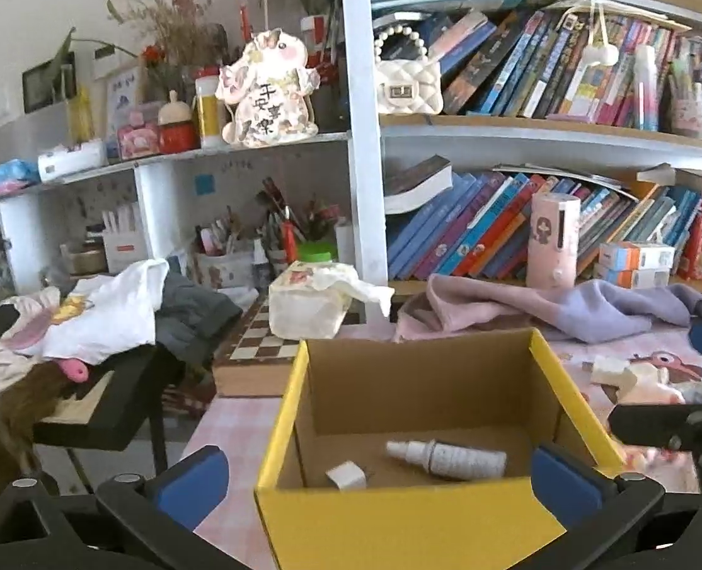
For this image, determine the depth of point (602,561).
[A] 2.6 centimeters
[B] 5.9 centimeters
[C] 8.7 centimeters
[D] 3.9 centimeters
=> [B]
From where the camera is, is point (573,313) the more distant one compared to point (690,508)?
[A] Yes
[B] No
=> [A]
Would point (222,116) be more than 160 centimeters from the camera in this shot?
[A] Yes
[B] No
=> [B]
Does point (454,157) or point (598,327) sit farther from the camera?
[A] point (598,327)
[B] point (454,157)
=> [B]
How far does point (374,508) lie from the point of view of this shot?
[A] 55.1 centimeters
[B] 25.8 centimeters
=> [B]
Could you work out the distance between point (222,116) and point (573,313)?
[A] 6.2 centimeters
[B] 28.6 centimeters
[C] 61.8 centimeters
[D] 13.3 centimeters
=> [C]
